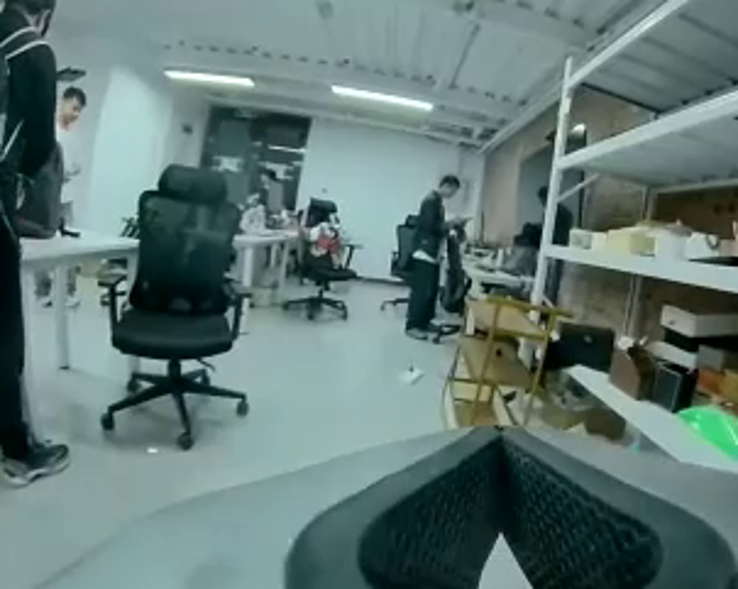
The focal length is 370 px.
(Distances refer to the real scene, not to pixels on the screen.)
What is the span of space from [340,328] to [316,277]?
0.623 m

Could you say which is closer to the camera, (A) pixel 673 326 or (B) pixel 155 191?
(A) pixel 673 326

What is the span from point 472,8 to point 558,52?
1.187 metres

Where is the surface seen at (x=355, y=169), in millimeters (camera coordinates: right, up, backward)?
(-255, 1846, -5483)

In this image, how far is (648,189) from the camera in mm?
1477

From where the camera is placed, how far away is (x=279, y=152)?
5561 mm

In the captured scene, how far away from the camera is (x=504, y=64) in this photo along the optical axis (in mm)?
3204

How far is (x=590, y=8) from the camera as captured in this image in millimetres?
1850

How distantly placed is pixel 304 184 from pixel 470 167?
8.322 ft

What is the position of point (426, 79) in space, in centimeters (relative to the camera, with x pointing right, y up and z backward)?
(57.6, 262.7, -407.9)

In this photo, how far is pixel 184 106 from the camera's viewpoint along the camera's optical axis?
5191 mm

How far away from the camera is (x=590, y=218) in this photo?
2.218 m

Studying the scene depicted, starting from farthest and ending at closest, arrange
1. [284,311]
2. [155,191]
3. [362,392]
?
[284,311] → [362,392] → [155,191]

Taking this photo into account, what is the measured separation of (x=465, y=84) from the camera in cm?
394.2

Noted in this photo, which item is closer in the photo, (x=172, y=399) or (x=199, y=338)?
(x=199, y=338)

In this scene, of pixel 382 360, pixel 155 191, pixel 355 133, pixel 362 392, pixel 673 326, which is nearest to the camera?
pixel 673 326

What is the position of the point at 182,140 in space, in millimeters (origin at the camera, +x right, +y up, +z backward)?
(-2852, 2139, -5277)

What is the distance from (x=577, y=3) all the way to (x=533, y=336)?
2.431m

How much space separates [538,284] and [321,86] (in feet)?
15.061

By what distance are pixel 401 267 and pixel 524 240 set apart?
5.838 feet

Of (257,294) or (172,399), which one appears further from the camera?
(257,294)

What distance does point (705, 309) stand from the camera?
114.3 cm

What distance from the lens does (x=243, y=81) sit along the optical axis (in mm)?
4223
